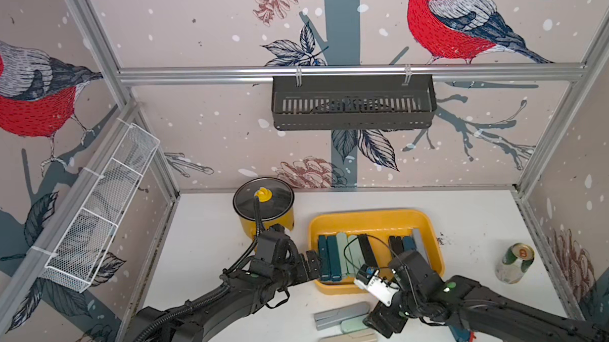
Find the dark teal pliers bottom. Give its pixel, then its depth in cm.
(333, 243), 106.4 cm
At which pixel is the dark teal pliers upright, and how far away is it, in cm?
(324, 241), 106.9 cm
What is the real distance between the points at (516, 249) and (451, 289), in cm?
42.2
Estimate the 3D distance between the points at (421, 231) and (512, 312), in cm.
55.1
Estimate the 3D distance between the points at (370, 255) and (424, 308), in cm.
40.0
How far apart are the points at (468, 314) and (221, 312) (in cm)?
38.3
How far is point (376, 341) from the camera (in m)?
0.890
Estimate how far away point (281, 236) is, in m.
0.749
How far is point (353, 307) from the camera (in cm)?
96.2
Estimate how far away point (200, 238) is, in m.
1.114
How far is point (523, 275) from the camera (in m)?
0.979
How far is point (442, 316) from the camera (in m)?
0.607
